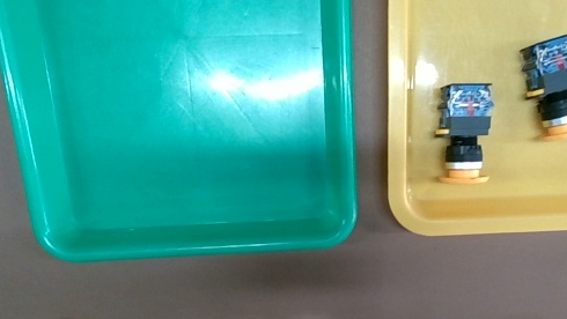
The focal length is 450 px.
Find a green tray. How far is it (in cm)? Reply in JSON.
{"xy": [177, 75], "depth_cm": 34.9}
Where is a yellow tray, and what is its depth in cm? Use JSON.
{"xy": [468, 6], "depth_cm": 35.2}
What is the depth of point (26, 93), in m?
0.325
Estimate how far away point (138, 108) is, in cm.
35.3
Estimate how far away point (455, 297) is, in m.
0.411
